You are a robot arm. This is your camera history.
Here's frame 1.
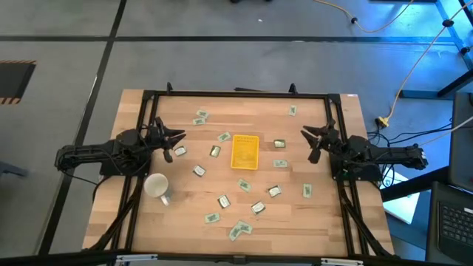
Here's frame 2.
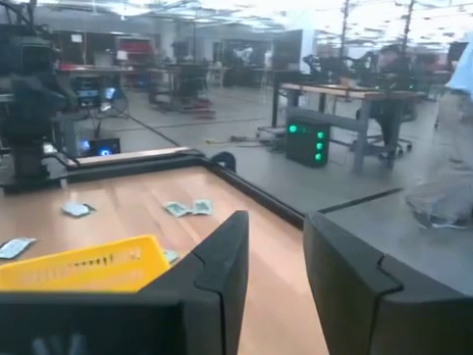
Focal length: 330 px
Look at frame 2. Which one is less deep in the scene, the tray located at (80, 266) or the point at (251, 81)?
the tray located at (80, 266)
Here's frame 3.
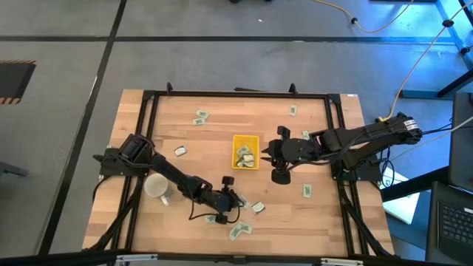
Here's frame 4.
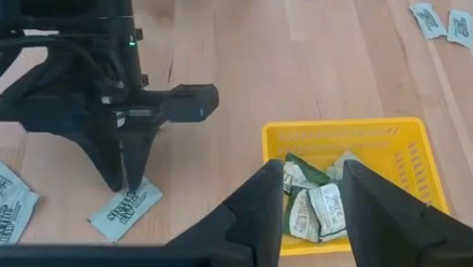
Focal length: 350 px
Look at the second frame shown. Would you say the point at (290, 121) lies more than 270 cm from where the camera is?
yes
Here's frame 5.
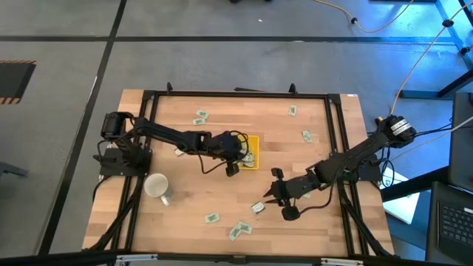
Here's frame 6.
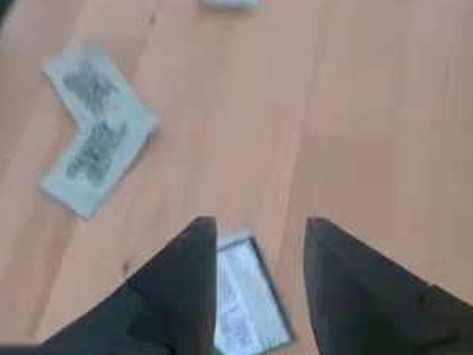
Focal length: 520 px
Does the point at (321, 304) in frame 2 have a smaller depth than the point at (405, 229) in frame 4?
no
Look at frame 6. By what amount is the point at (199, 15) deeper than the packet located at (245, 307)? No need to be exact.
8 cm
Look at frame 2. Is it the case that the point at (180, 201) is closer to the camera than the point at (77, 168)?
yes
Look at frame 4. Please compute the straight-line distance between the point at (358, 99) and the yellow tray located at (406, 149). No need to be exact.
9 cm
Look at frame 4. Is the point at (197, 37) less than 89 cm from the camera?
yes
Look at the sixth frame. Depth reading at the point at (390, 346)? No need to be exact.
7 cm
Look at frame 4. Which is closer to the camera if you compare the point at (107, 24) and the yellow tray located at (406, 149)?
the point at (107, 24)
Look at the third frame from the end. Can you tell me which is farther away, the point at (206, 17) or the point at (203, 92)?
the point at (206, 17)
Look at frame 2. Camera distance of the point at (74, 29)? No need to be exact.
429 cm
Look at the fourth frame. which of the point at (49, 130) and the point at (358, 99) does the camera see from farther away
the point at (358, 99)
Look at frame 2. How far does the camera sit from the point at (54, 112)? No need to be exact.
50 cm
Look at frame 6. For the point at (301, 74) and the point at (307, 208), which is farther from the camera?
the point at (301, 74)
